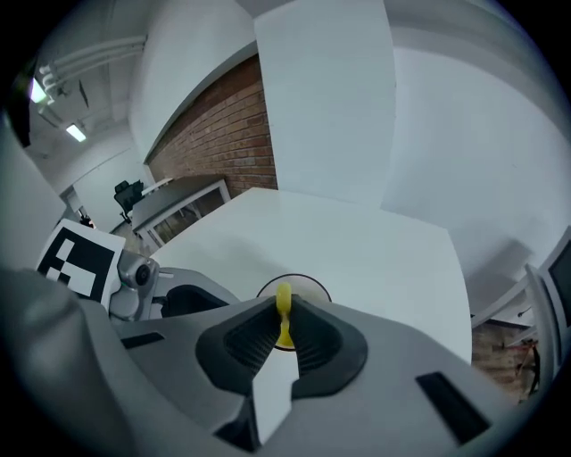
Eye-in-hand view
I need to know which of the yellow brush located at <282, 298> and the surface at <177, 248> is farther from the camera.
Options: the yellow brush located at <282, 298> | the surface at <177, 248>
-> the surface at <177, 248>
Give an estimate of the distance between the yellow brush located at <282, 298> and the surface at <251, 178>.
Options: 1985 mm | 923 mm
-> 923 mm
I need to know: is the surface at <202, 207> nearer the camera than the surface at <329, 273> is?
Options: Yes | No
-> No
From the camera's point of view, is the surface at <248, 227> more than 500 mm away?
Options: Yes | No
-> No
